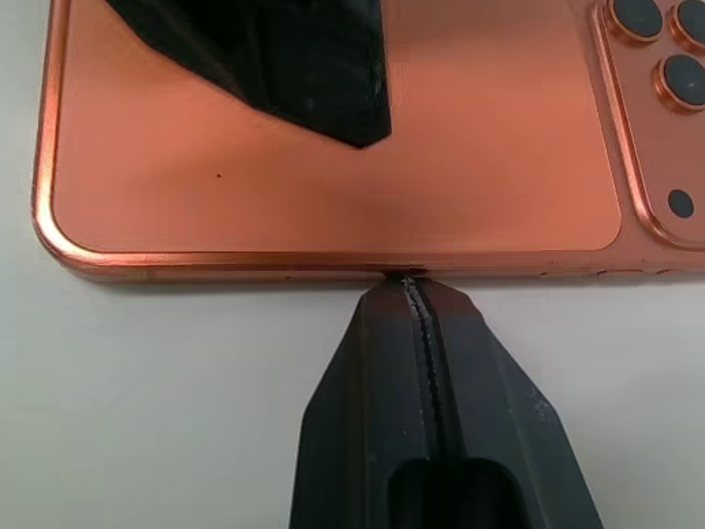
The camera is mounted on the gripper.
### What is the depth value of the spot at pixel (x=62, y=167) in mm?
approximately 85 mm

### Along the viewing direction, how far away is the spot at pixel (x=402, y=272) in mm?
approximately 94 mm

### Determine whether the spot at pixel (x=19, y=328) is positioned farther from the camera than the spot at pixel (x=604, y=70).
no

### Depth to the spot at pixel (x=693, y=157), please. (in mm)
approximately 120 mm

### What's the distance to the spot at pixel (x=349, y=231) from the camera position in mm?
approximately 90 mm

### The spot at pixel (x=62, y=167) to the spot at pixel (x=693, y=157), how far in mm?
approximately 128 mm

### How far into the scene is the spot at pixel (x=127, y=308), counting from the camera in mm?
approximately 94 mm

